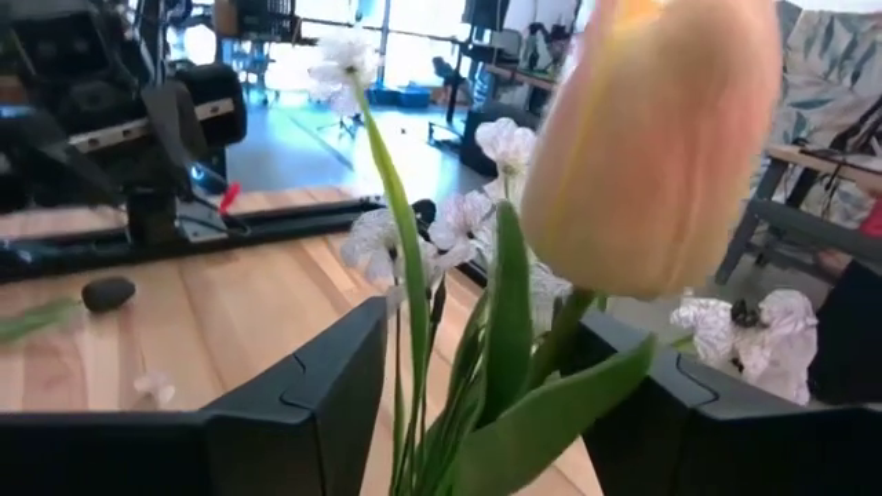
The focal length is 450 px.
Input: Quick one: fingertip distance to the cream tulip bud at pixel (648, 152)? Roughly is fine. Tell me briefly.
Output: Looks like 6 cm.
